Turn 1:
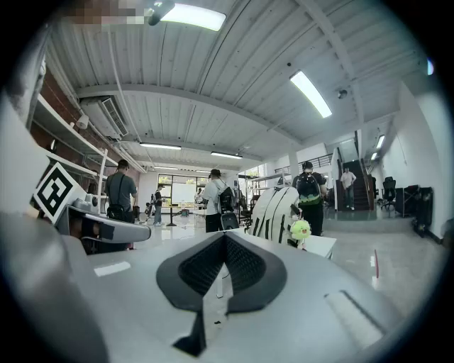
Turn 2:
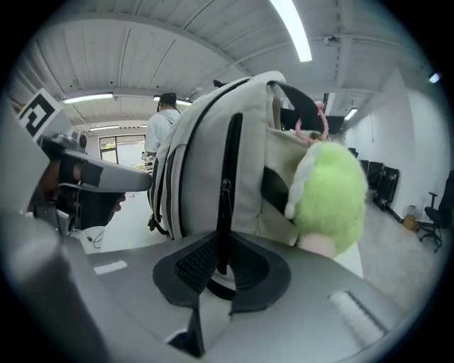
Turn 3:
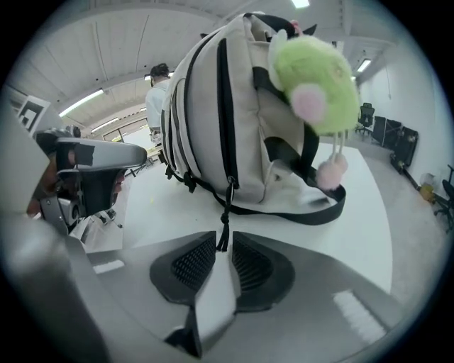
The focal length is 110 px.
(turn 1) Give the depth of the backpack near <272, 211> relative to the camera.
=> About 0.60 metres.
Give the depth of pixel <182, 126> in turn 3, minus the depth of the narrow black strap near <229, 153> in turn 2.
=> 0.04 metres.
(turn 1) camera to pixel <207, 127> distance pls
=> About 2.56 metres.
